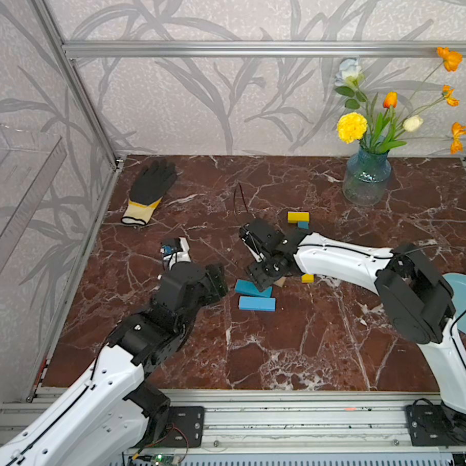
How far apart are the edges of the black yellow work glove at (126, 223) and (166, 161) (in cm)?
24.4
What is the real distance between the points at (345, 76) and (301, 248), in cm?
50.9
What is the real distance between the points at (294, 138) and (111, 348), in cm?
84.8
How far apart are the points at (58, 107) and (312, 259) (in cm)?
78.9
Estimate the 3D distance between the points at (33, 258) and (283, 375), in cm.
63.9
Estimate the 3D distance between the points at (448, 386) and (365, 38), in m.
0.800
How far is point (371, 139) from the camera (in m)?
0.981
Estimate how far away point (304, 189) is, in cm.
115.7
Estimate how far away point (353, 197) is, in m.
1.114
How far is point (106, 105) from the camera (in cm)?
111.7
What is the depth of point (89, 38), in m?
0.957
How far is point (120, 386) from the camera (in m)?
0.511
